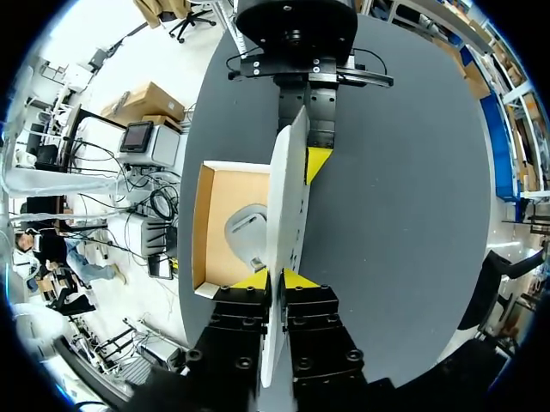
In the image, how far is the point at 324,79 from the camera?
0.10m

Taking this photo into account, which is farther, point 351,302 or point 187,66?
point 187,66

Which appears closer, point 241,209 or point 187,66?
point 241,209

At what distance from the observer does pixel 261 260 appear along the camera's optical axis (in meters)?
0.25

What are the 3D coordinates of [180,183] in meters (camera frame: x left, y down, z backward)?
(0.167, -0.040, -0.281)

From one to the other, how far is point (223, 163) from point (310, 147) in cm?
15.2

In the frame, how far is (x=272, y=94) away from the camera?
0.860ft

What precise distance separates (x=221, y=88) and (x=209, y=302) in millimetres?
392

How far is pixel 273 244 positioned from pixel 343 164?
0.20 metres

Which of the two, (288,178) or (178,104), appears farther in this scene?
(178,104)

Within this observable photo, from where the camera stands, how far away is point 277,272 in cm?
10.6

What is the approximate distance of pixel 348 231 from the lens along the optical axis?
249 millimetres

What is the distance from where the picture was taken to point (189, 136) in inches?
11.02

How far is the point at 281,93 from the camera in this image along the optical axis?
129 mm

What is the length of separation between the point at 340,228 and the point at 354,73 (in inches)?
7.98

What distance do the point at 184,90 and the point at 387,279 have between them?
168.1cm

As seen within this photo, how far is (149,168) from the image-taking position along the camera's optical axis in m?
0.93

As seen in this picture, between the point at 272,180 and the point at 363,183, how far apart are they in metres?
0.20

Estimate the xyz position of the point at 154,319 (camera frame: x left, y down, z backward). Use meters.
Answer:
(1.158, 1.067, -1.154)

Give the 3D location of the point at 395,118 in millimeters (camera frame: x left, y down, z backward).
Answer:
(-205, -152, -237)

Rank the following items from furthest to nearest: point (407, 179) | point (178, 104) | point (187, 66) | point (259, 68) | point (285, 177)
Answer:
point (187, 66), point (178, 104), point (407, 179), point (259, 68), point (285, 177)

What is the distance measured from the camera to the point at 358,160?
24.7 cm

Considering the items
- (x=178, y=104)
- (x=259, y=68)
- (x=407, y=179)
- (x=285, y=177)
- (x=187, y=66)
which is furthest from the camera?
(x=187, y=66)
